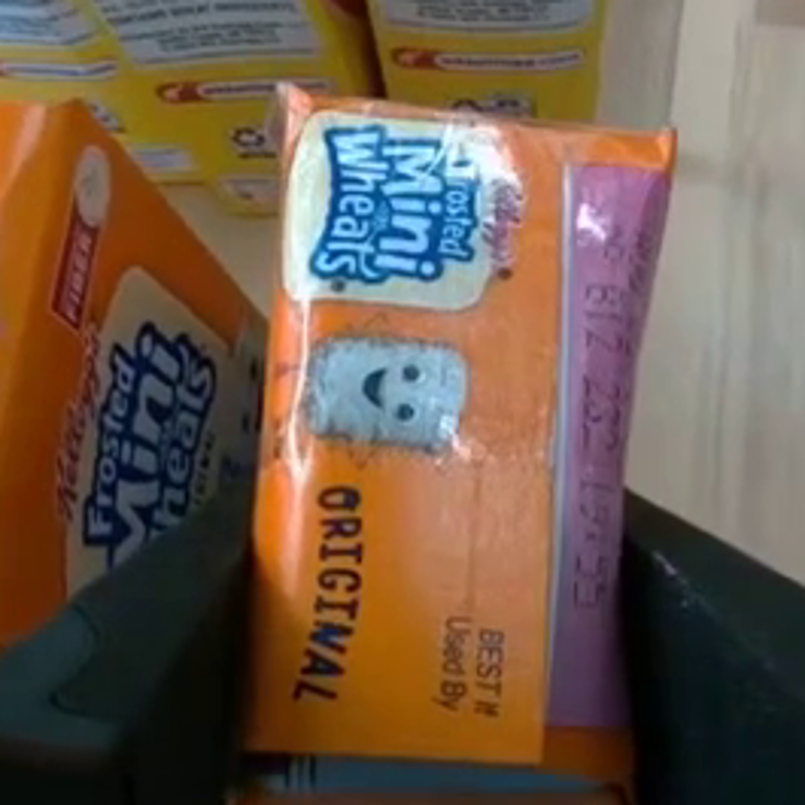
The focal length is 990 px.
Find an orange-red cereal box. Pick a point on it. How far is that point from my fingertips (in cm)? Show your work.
Where the fingertips would meet: at (434, 530), depth ≈ 11.0 cm
Orange-red cereal box: at (469, 223), depth ≈ 9.6 cm
Ahead = object depth − fingertip depth = 9.6 − 11.0 = -1.4 cm
Right of the fingertips ≈ 0.2 cm
Down from the fingertips ≈ -3.2 cm
Straight-line distance = √(ahead² + right² + down²) = √((-1.4)² + 0.2² + (-3.2)²) = 3.5 cm
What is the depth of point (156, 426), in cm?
14.6
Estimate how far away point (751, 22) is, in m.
0.394
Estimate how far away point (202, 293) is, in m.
0.160
